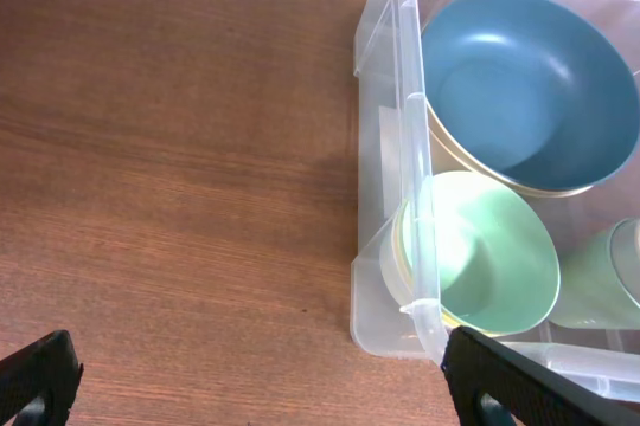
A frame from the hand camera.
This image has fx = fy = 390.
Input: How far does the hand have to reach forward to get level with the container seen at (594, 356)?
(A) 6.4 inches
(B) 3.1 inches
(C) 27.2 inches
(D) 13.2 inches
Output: (B) 3.1 inches
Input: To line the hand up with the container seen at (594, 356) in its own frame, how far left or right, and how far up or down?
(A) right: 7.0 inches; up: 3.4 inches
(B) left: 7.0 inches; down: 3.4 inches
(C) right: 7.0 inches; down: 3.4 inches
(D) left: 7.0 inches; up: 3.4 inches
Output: (C) right: 7.0 inches; down: 3.4 inches
